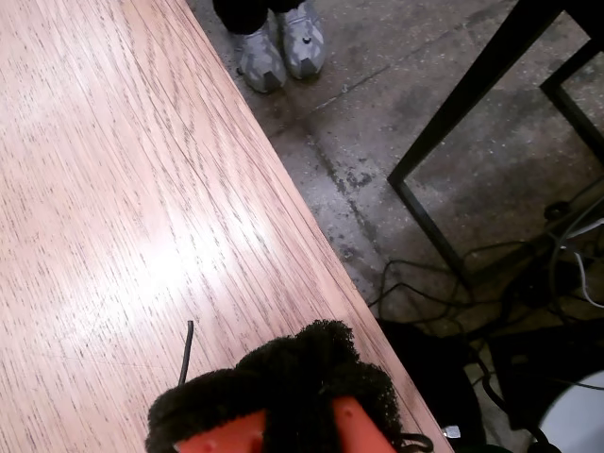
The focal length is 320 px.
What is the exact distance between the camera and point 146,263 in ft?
0.464
